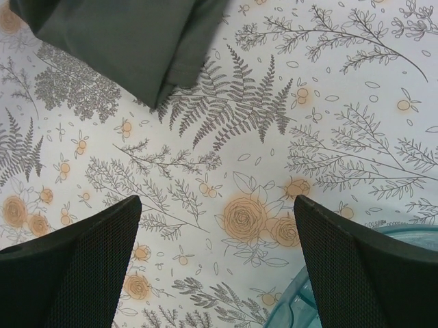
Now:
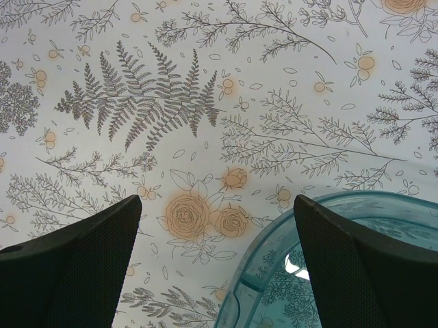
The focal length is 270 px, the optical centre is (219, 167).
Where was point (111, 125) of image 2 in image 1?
[182, 122]
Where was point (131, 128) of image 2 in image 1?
[201, 126]
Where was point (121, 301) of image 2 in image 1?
[172, 286]
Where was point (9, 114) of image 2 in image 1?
[94, 102]
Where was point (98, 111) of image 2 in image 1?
[172, 107]
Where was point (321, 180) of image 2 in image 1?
[390, 204]
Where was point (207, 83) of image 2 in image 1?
[280, 90]
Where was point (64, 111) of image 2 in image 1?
[142, 104]
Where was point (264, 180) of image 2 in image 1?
[327, 194]
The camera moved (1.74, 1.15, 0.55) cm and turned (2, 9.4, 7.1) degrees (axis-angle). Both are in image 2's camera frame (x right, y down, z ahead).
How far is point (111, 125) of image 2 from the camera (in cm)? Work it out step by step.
Match in image 1: (182, 122)
Lens distortion: small
With the camera's turn undone = (182, 122) rotated by (-2, -9.4, -7.1) degrees = (131, 138)
Parallax in x = 131 − 111 = 20 px
Pixels from centre = 131 − 219 = -88 px
Depth = (focal length × move right − pixels from centre × move ahead) ÷ parallax = (270 × 1.74 − (-88) × 0.55) ÷ 20 = (469.8 − (-48.4)) ÷ 20 = 518.2 ÷ 20 = 25.9 cm
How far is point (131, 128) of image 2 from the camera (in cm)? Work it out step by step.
Match in image 1: (201, 126)
Lens distortion: small
With the camera's turn undone = (201, 126) rotated by (-2, -9.4, -7.1) degrees = (151, 140)
Parallax in x = 151 − 131 = 20 px
Pixels from centre = 151 − 219 = -68 px
Depth = (focal length × move right − pixels from centre × move ahead) ÷ parallax = (270 × 1.74 − (-68) × 0.55) ÷ 20 = (469.8 − (-37.4)) ÷ 20 = 507.2 ÷ 20 = 25.4 cm
